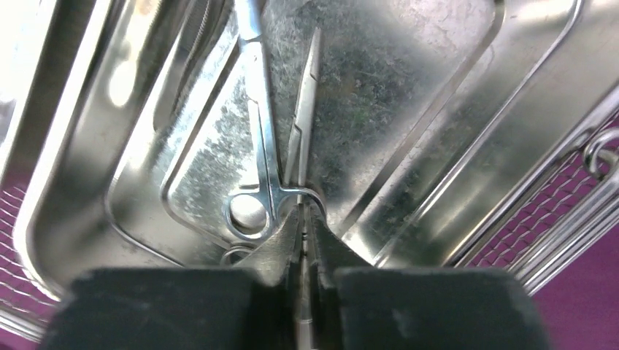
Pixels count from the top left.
left or right for the steel scissor-handled instrument
left
Forward gap along the approach axis between gripper tips and the steel scissor-handled instrument?
1.2 cm
